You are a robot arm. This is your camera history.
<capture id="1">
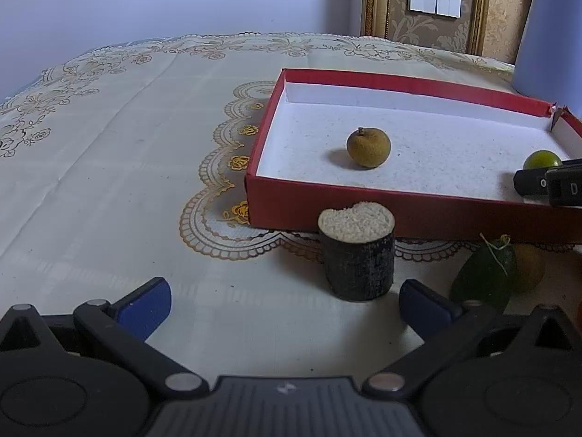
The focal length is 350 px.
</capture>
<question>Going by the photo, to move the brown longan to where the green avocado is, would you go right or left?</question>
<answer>right</answer>
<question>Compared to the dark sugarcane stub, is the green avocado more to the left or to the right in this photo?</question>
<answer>right</answer>
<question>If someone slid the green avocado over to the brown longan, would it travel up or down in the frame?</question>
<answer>up</answer>
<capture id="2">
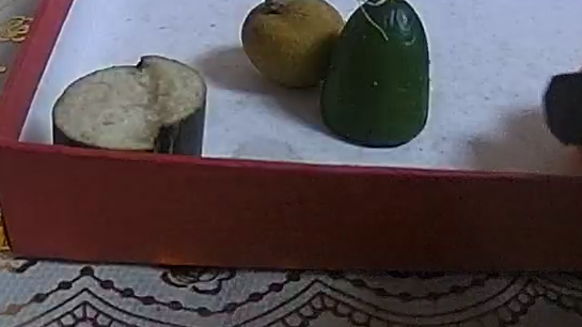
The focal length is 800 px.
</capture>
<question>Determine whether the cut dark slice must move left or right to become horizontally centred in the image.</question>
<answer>right</answer>
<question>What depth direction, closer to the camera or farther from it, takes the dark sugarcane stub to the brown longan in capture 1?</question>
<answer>farther</answer>
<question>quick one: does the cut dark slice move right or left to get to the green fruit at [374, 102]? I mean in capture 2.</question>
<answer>right</answer>
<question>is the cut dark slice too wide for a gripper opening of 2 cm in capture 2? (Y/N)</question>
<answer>Y</answer>
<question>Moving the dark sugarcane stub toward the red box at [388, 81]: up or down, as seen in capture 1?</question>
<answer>up</answer>
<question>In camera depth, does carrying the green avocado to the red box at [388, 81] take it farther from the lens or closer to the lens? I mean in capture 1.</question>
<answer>farther</answer>
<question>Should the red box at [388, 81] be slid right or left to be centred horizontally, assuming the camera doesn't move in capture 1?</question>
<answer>left</answer>
